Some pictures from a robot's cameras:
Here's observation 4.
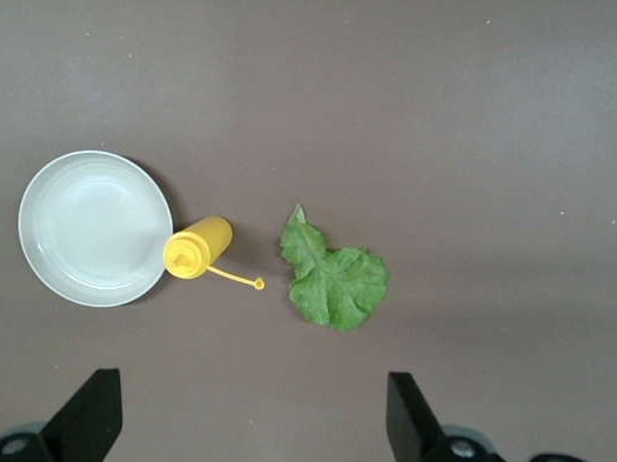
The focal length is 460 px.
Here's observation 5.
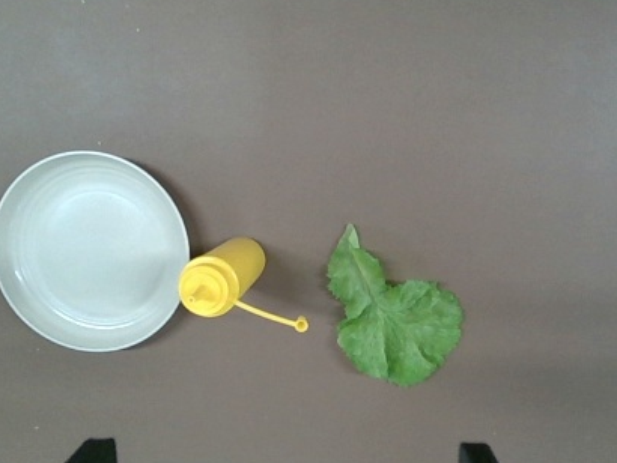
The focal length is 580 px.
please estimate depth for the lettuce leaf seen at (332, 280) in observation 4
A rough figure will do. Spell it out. Twenty-three inches.
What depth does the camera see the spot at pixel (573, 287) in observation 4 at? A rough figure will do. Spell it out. Twenty-three inches.
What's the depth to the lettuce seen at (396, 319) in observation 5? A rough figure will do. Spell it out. Twenty-two inches.
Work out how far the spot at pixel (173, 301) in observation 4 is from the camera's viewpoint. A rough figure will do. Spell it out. Twenty-three inches.
